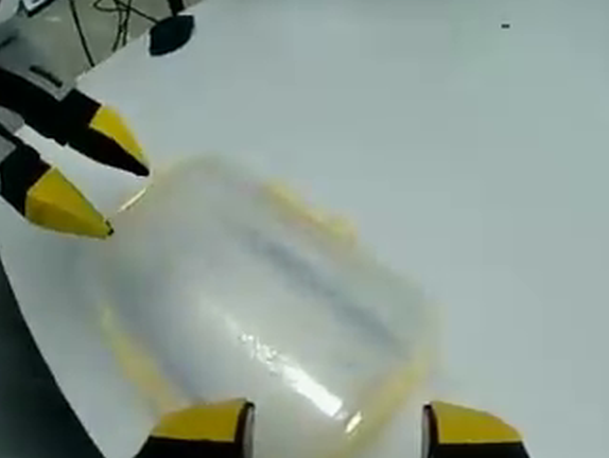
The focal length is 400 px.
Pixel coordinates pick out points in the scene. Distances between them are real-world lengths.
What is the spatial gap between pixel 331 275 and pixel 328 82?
218 mm

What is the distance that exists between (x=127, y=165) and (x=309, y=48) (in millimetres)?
289

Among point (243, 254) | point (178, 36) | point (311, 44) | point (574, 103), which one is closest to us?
point (243, 254)

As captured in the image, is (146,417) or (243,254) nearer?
(146,417)

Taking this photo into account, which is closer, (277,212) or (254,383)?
(254,383)

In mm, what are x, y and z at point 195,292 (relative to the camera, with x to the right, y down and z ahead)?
(-73, 43, 260)

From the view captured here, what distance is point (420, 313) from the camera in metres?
0.23

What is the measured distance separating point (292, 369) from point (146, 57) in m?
0.49

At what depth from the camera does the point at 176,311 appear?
0.833 ft

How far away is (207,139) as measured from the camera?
0.36m

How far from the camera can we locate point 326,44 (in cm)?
43.0

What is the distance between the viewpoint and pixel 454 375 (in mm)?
198

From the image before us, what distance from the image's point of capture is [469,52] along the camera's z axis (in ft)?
1.25

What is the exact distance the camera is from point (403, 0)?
1.587ft

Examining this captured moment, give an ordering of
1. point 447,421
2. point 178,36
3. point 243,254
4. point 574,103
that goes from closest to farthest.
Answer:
point 447,421 < point 243,254 < point 574,103 < point 178,36

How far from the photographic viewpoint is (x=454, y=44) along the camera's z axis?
0.40 meters

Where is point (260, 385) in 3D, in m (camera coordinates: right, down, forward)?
(-0.026, 0.089, 0.216)

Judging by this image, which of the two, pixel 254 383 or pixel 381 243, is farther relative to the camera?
pixel 381 243

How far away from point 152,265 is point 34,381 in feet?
0.47

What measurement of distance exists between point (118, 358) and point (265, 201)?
0.16 m

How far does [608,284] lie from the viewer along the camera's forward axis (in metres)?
0.20

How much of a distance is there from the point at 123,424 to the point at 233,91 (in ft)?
1.07

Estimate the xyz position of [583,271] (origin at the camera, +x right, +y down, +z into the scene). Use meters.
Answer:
(0.182, 0.030, 0.215)
